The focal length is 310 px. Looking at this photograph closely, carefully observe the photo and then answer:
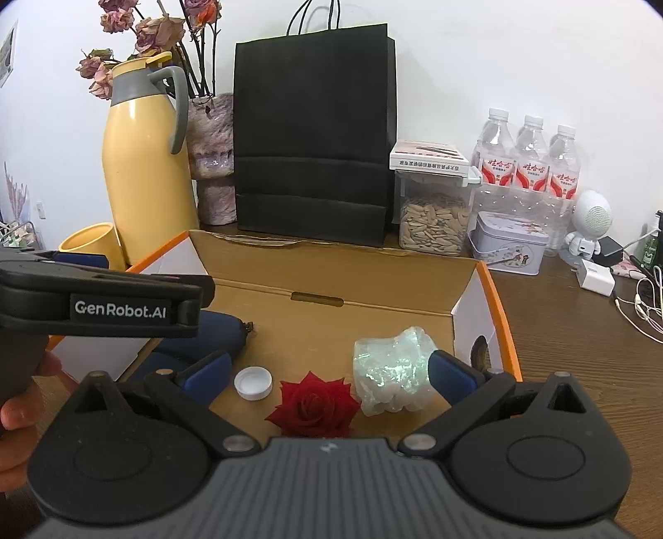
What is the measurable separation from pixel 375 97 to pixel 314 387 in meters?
0.357

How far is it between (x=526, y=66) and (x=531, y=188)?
0.215 m

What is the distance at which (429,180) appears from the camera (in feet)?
1.234

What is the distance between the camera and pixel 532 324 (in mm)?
296

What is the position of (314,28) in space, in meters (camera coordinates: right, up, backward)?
(-0.028, 0.441, -0.419)

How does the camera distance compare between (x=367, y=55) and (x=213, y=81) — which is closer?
(x=367, y=55)

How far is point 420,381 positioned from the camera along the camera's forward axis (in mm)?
184

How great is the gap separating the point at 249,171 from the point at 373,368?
1.311 feet

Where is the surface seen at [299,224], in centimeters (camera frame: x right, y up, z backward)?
(-4.9, 8.4, -48.9)

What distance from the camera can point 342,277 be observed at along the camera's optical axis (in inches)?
12.69

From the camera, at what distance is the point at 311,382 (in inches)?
7.95

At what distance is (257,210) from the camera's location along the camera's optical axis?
0.502 metres

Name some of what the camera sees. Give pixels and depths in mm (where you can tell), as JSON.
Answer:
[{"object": "white bottle cap", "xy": [252, 383], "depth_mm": 229}, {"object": "crumpled clear plastic wad", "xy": [392, 368]}]

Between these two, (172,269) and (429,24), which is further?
(429,24)

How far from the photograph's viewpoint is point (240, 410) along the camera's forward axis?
0.708 feet

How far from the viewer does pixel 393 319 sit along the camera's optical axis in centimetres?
31.1

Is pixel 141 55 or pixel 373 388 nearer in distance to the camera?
pixel 373 388

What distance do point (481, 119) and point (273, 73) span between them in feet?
1.117
